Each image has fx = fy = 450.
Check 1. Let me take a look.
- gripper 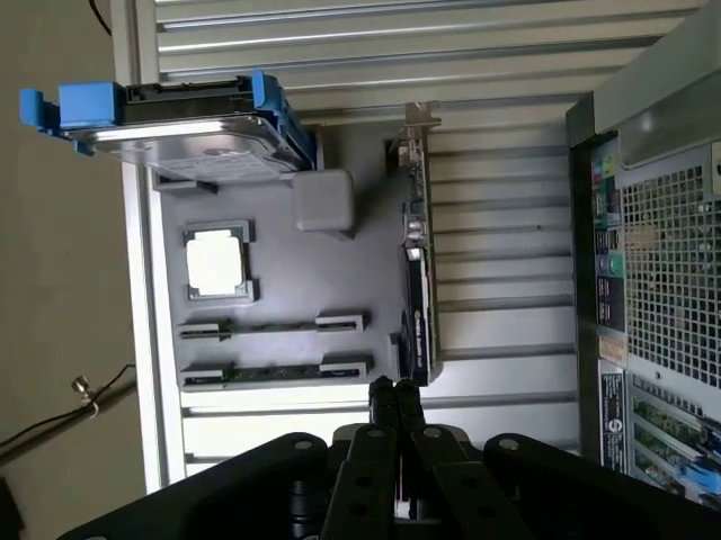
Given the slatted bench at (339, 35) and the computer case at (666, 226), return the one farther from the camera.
the slatted bench
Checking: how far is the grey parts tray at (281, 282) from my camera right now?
35.3 centimeters
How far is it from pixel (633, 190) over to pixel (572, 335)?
12.4 centimeters
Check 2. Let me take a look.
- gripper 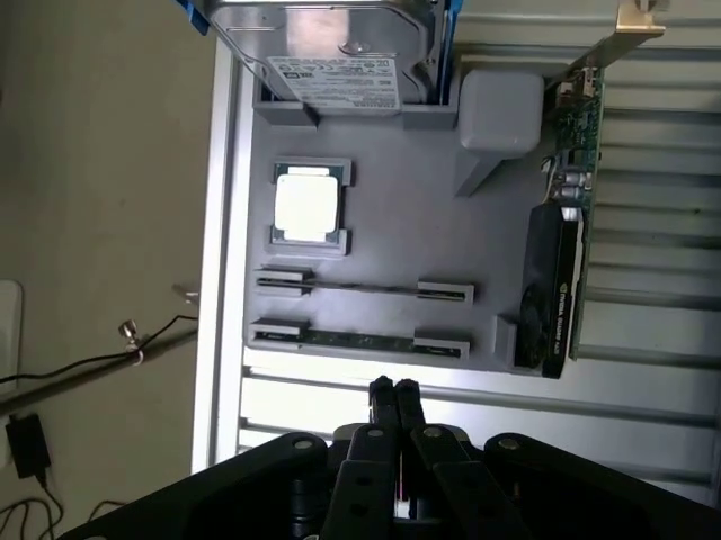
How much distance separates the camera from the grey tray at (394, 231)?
30.2 centimeters
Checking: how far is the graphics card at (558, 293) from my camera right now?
22.2 centimeters
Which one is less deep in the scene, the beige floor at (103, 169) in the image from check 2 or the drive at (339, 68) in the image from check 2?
the drive
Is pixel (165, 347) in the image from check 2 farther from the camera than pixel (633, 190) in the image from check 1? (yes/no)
yes
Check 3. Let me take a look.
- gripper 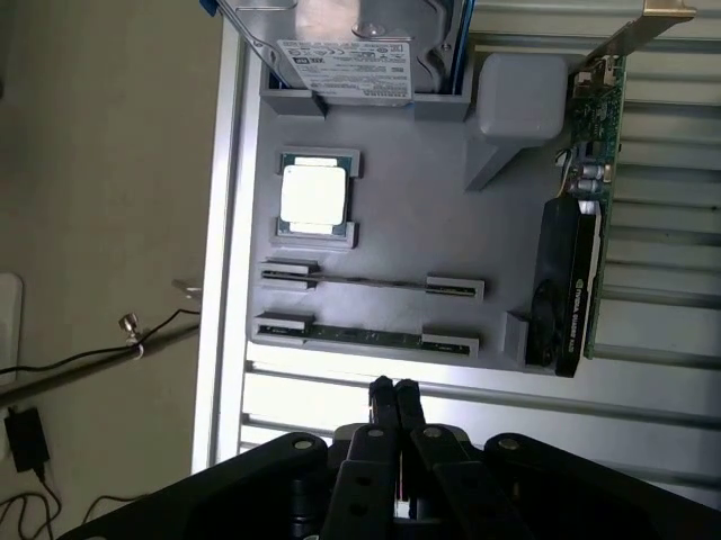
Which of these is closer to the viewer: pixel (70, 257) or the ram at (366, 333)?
the ram at (366, 333)
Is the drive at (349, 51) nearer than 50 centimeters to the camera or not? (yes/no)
yes
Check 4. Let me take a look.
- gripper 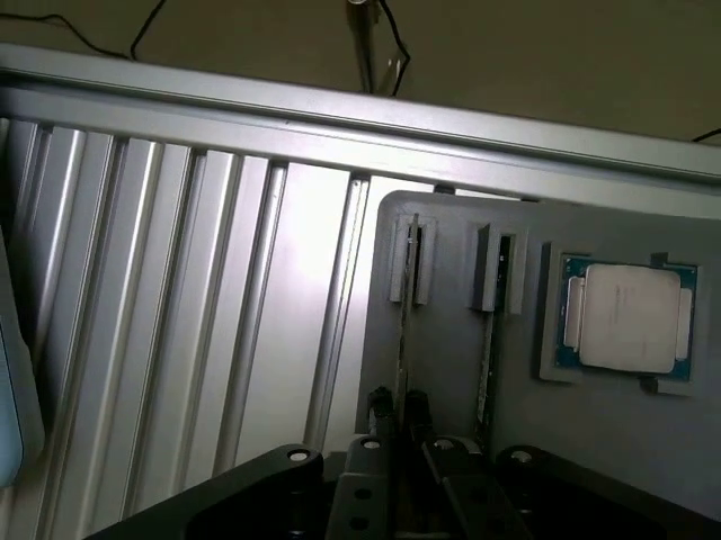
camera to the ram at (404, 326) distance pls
18.9 centimeters
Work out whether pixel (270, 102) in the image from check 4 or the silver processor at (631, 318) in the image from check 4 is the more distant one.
pixel (270, 102) in the image from check 4
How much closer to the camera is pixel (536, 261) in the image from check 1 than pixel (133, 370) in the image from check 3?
88.7 centimeters
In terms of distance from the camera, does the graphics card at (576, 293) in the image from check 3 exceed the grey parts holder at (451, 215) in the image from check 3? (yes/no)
no
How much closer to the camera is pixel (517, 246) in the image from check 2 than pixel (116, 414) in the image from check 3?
95.7 centimeters
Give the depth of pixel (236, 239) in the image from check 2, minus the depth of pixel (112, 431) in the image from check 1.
-91.4 centimeters
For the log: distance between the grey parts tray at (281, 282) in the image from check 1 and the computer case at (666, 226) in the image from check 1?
26.0 centimeters
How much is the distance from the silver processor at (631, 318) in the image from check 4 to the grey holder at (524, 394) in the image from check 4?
5.3 centimeters
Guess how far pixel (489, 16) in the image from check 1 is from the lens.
34.2 centimeters
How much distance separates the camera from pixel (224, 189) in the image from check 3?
31.6 centimeters
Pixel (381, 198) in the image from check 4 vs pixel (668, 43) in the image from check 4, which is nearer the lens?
pixel (381, 198) in the image from check 4
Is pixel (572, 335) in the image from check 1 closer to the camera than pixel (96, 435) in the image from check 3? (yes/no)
yes
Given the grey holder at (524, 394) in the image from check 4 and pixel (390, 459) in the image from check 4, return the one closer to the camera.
pixel (390, 459) in the image from check 4
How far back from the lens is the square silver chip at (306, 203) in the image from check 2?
29.6 centimeters
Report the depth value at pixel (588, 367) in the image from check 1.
33.7 centimeters
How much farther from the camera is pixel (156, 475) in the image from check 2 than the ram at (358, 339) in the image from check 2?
94.6 centimeters
